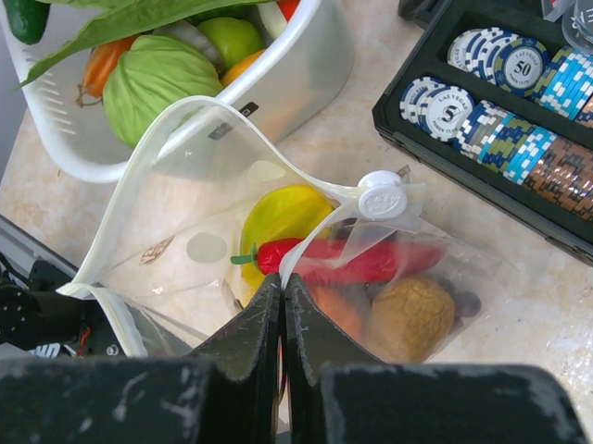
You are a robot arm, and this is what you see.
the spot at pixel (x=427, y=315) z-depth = 0.25 m.
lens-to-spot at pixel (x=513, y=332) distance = 0.31 m.
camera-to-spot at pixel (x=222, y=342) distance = 0.08 m.
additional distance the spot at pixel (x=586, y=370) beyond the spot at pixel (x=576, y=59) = 0.04 m.
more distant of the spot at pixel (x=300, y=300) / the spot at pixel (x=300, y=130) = The spot at pixel (x=300, y=130).
